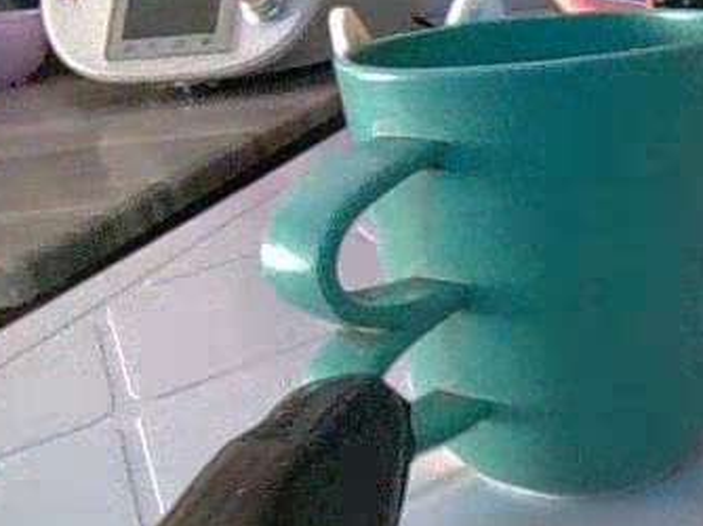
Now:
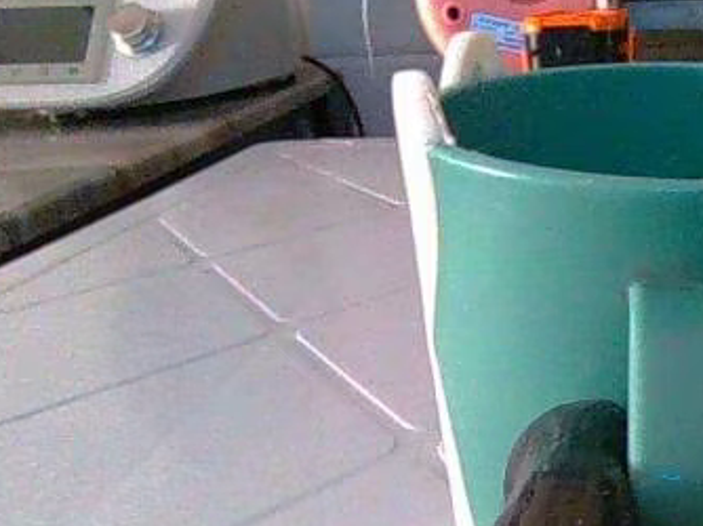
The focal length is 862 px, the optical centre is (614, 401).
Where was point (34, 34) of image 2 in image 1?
[170, 8]
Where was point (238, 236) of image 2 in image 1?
hidden
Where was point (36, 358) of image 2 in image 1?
[211, 323]
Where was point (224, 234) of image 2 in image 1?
hidden
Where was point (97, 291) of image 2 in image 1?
[255, 257]
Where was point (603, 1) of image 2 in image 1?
out of view
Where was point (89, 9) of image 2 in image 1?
out of view
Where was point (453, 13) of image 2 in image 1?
out of view
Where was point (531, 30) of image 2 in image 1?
out of view
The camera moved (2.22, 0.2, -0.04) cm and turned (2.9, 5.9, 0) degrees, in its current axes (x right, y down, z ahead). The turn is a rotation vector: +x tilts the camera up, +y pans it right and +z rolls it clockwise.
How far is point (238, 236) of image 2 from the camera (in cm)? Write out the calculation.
Same point in image 1: hidden, so can't triangulate
Depth ≈ 41.8 cm
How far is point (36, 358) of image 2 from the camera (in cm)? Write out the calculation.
Same point in image 1: (211, 323)
Lens distortion: small
Without the rotation = (211, 323) rotated by (-2.9, -5.9, 0) degrees = (99, 364)
Disparity in x = 99 − 36 = 63 px
Pixels from centre = 99 − 614 = -515 px
Depth = (focal length × move right − pixels from centre × move ahead) / disparity = (862 × 2.22 − (-515) × (-0.04)) / 63 = (1913.64 − 20.6) / 63 = 1893.04 / 63 = 30.0 cm
